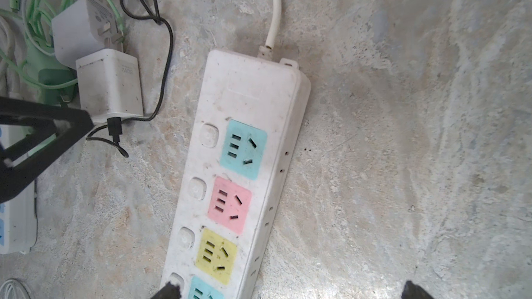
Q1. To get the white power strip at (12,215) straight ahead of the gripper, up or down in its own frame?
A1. In the tool frame, pointing straight at the white power strip at (12,215) requires the gripper to move down.

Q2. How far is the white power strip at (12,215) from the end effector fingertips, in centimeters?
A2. Close to 43.3 centimeters.

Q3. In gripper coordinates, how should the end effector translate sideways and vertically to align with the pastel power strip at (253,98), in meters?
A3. The gripper should go 0.029 meters to the left and 0.048 meters up.

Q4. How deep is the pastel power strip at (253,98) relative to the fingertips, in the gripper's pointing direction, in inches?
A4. Roughly 4.3 inches ahead of the tips.

